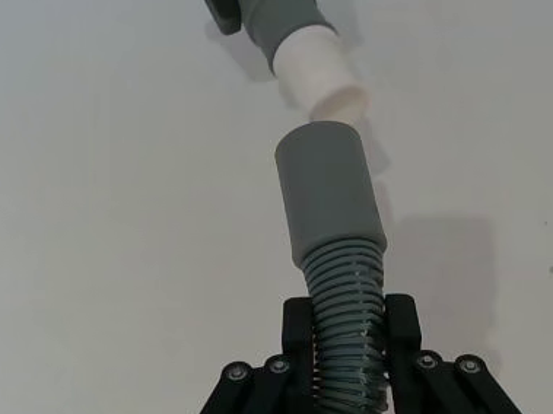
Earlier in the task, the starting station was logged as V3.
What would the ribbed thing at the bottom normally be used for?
It is normally used to carry air or fluid through a bendable tube, as on a vacuum cleaner.
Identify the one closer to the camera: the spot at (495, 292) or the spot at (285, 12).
the spot at (285, 12)
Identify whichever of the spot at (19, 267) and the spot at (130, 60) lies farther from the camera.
the spot at (130, 60)
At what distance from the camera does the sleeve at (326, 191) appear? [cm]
17.2 cm
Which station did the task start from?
The task started from station V3.
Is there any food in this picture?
No, there isn't.
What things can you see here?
I can see a grey ribbed hose with a smooth cuff, a white tube fitted into another grey piece, black gripper fingers, and a pale surface.
